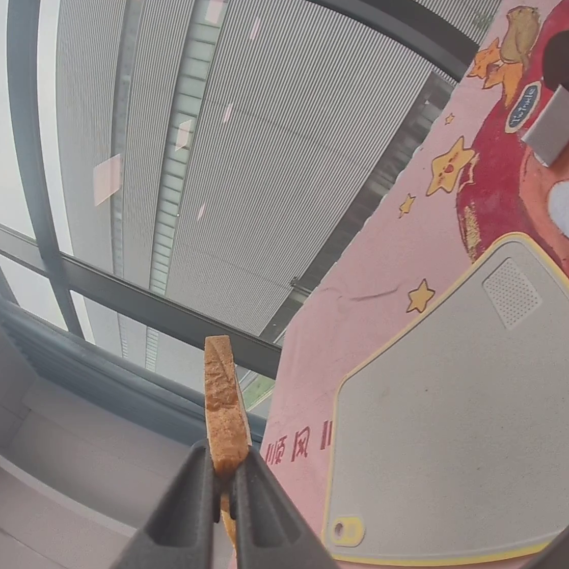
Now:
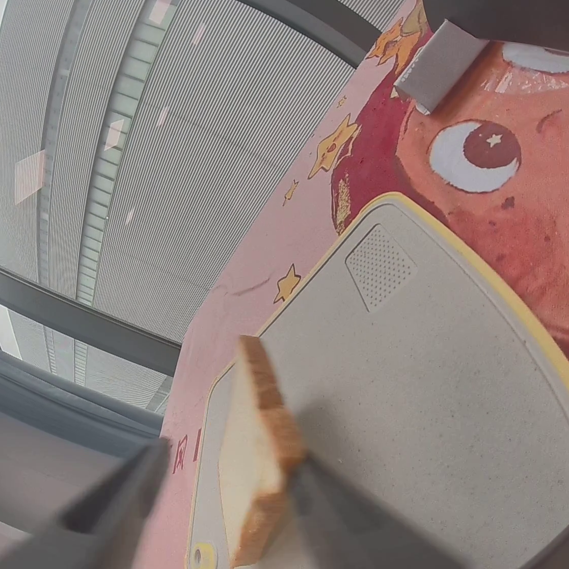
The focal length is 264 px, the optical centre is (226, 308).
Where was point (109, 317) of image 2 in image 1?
[193, 311]
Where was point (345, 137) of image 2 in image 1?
[462, 161]
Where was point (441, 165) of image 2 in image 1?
[557, 216]
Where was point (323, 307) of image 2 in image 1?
[464, 321]
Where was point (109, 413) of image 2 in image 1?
[186, 402]
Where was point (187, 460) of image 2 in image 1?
[312, 448]
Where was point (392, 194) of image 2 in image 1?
[520, 233]
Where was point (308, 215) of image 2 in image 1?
[434, 234]
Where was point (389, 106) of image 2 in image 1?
[506, 142]
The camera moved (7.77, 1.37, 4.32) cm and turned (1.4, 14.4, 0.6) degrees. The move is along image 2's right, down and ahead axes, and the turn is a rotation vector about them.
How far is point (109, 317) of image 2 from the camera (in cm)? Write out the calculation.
In image 1: (193, 311)
Lens distortion: too large to triangulate
Estimated depth ≈ 135.7 cm
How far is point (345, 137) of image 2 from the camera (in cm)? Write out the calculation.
In image 1: (462, 161)
Lens distortion: too large to triangulate
Estimated depth ≈ 22.4 cm
